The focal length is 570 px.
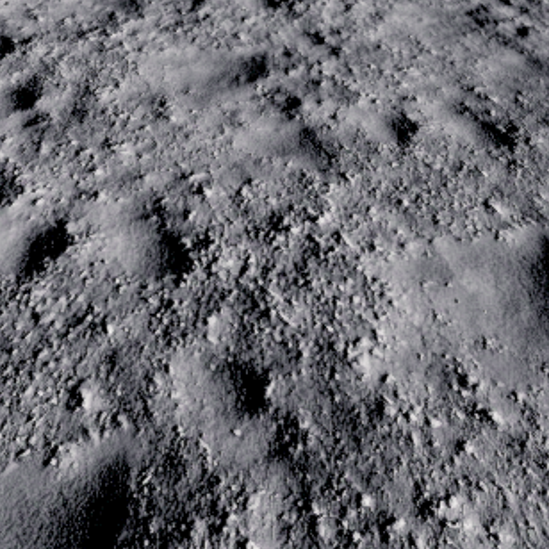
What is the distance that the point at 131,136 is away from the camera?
5622mm

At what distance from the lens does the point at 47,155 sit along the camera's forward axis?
5188 mm

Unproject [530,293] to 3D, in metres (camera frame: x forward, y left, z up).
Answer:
(4.89, -1.96, -0.14)

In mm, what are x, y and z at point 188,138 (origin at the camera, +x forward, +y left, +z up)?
(5762, 914, 1401)

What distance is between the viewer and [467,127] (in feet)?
22.2

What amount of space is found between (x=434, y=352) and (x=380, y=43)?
5.41m

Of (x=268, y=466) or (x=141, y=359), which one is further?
(x=141, y=359)

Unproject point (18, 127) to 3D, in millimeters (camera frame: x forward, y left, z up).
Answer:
(5426, 2602, 1494)

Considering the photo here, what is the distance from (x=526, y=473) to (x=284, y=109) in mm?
4344

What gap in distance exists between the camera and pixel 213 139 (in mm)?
5807

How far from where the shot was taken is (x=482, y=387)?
4.10 meters

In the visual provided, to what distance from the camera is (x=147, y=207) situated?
488cm

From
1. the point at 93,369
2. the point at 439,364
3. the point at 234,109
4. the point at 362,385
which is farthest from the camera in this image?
the point at 234,109

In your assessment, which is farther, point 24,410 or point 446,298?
point 446,298

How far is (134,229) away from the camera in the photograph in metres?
4.67

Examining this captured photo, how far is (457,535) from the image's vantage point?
3.33m

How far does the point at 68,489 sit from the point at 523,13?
10044 mm

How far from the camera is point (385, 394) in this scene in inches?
154

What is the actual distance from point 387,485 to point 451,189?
3.26 m

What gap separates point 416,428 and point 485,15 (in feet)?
26.4

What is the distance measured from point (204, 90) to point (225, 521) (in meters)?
4.89

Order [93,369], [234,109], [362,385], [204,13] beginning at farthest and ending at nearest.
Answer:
[204,13], [234,109], [362,385], [93,369]

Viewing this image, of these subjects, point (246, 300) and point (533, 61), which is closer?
point (246, 300)
